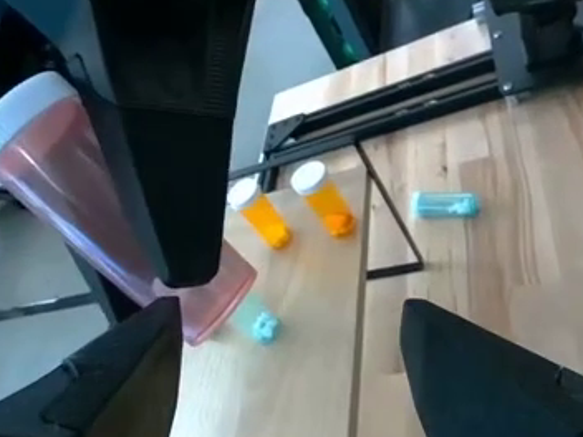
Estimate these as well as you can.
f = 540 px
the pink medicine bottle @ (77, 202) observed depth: 110mm
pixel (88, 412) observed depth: 59mm
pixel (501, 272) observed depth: 495mm
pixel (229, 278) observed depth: 126mm
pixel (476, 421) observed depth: 81mm
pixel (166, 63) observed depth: 104mm
